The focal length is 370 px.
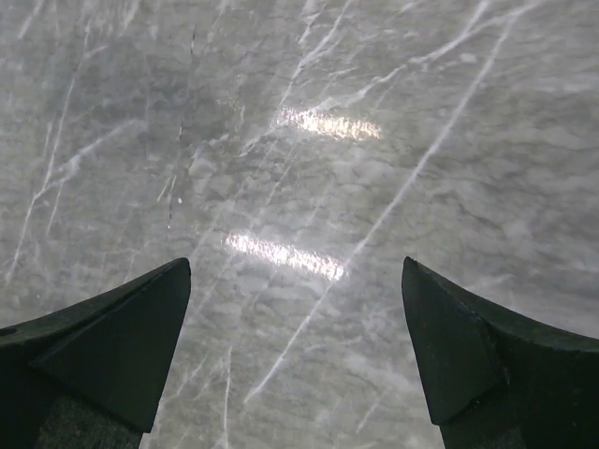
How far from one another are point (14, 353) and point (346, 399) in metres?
0.249

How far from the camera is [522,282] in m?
0.223

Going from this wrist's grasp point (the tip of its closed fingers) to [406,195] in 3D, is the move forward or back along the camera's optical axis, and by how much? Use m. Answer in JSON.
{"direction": "forward", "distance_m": 0.091}

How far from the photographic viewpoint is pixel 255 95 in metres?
0.268

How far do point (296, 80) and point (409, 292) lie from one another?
178 millimetres

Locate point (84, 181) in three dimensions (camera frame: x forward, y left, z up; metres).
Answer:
(0.334, 0.203, 0.037)

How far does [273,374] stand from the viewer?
0.950 feet

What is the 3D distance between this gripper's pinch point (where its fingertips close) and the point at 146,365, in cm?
6.3

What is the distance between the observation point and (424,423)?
25.3cm

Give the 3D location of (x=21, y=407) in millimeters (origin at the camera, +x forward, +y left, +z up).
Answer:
(64, 50, -32)

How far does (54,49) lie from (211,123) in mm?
179

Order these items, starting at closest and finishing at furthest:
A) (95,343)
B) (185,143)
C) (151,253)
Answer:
(95,343) < (185,143) < (151,253)

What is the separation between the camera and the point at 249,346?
29.4cm

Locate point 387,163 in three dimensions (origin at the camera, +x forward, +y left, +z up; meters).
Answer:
(0.242, -0.053, 0.039)

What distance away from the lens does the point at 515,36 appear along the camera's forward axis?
0.687 ft

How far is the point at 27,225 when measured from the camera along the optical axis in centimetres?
36.7

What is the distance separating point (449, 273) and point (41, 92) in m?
0.387

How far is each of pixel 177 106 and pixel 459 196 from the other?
0.221 m

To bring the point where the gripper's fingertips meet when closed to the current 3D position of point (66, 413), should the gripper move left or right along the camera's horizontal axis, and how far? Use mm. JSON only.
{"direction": "left", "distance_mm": 44}

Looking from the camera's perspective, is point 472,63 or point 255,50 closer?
point 472,63

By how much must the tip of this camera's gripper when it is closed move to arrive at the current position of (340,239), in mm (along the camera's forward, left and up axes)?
(109, -29, 6)

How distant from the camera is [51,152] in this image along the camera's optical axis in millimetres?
344

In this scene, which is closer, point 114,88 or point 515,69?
point 515,69

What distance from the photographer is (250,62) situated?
0.266m

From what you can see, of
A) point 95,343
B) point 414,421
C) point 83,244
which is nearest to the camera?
point 95,343

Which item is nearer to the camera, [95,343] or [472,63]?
[95,343]

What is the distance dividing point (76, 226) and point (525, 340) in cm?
37.8
